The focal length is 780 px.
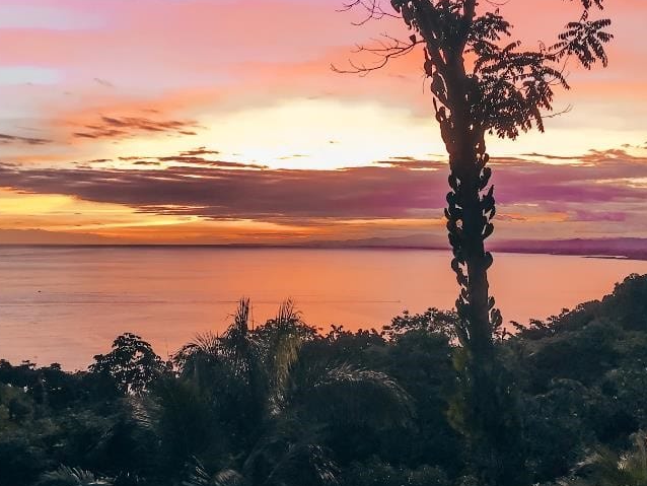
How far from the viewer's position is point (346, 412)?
538 inches

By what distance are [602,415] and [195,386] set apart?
10.5 m

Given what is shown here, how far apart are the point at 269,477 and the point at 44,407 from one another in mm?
14735

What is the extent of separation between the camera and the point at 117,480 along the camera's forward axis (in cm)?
1345

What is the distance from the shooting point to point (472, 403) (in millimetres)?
10902

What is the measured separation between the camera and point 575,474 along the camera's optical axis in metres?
15.1

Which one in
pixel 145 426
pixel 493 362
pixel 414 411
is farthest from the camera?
pixel 414 411

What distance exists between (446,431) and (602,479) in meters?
4.84

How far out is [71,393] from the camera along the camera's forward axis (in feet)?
91.4

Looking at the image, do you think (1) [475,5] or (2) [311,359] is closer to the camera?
(1) [475,5]

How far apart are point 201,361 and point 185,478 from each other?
2.14 meters

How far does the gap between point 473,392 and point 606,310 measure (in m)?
25.9

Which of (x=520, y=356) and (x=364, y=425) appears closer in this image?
(x=364, y=425)

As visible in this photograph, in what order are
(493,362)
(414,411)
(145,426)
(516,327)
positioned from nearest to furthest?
(493,362)
(145,426)
(414,411)
(516,327)

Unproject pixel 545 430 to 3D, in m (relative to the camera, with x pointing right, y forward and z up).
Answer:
(4.76, 17.08, -4.04)

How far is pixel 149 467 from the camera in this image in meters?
13.6

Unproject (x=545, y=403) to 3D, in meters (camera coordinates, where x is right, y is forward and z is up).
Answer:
(5.25, 18.82, -3.80)

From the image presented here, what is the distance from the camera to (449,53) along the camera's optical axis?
11.3 metres

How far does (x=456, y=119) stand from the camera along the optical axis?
11262 mm

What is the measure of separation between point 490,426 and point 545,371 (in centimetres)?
1499

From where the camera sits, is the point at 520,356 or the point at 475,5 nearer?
the point at 475,5

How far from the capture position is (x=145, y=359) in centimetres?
2861

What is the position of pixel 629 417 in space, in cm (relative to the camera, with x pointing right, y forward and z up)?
(716, 1871, -409)
